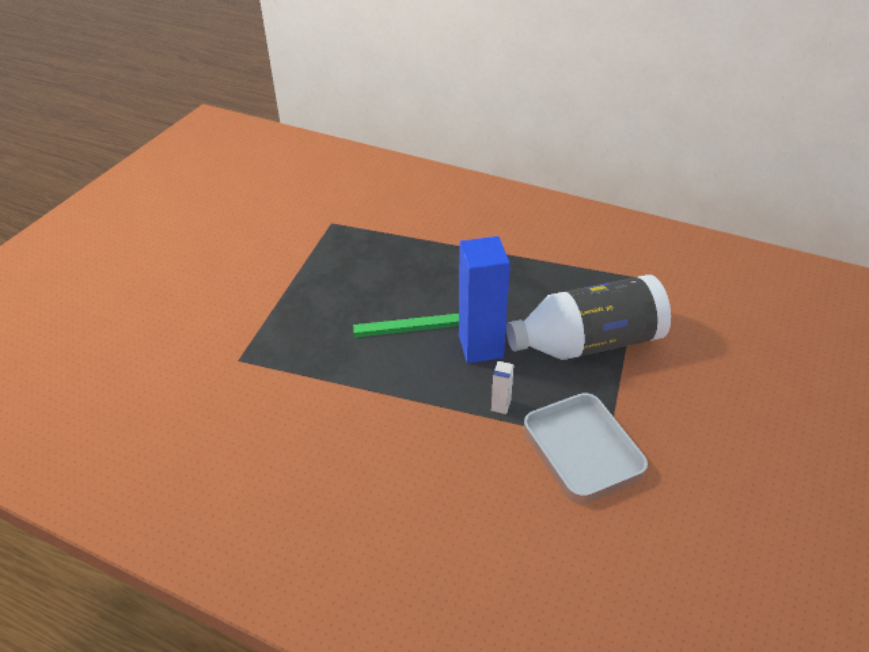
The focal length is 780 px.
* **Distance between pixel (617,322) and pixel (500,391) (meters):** 0.141
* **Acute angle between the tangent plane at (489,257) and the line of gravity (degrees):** 89
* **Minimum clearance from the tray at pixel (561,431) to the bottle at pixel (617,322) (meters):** 0.043
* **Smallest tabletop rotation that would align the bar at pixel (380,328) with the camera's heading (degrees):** 83
